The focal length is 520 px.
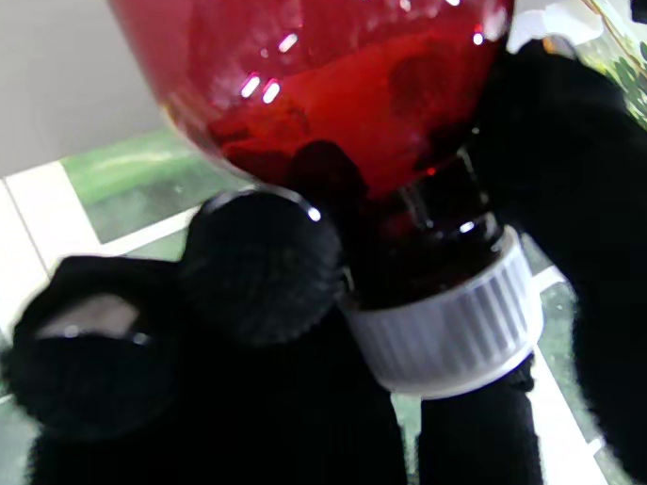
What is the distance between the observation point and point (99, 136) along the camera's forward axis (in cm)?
40.0

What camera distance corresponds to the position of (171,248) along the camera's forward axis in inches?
16.87

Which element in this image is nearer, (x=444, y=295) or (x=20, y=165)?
(x=444, y=295)

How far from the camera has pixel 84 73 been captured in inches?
12.34

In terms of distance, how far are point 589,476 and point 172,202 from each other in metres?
0.510

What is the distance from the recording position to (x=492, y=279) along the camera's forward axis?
0.296ft

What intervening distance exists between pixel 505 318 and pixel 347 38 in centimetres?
5.5

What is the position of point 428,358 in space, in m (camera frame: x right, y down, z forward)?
(0.019, 0.021, 0.095)

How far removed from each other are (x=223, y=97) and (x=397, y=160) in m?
0.031

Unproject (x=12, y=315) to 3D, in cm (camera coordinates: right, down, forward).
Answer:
(-22.9, 5.4, 37.5)

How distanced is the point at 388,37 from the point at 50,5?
239mm

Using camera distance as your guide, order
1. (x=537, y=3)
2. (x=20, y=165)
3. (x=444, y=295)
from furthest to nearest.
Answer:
(x=537, y=3) → (x=20, y=165) → (x=444, y=295)

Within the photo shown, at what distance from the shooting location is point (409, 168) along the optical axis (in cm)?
8.8

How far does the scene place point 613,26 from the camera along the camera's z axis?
74.2 cm

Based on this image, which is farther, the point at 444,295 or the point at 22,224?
the point at 22,224

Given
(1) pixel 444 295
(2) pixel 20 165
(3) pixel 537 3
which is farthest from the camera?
(3) pixel 537 3

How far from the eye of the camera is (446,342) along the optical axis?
0.306 ft

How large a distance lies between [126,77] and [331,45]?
308 mm

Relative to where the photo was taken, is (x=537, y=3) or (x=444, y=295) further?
(x=537, y=3)

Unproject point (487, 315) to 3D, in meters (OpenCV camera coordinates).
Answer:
(0.029, 0.013, 0.092)

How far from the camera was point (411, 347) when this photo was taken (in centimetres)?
9.5

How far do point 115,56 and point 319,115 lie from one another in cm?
28.1

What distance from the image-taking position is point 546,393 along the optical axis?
0.559 meters
